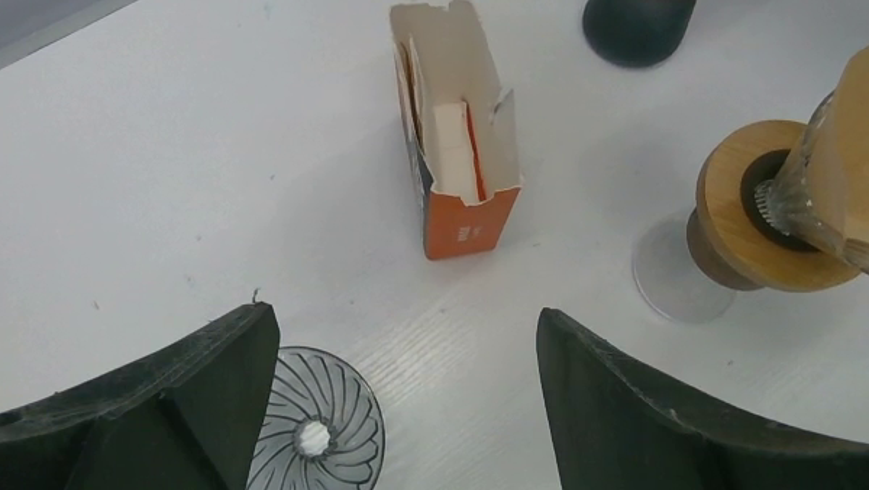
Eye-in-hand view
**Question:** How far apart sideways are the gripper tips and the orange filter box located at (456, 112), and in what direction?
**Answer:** right 2.9 cm

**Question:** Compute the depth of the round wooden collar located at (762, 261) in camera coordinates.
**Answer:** 29.8 cm

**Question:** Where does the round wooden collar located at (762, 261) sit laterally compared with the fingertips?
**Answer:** right 18.3 cm

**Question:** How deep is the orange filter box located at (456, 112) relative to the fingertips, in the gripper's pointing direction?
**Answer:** 31.1 cm

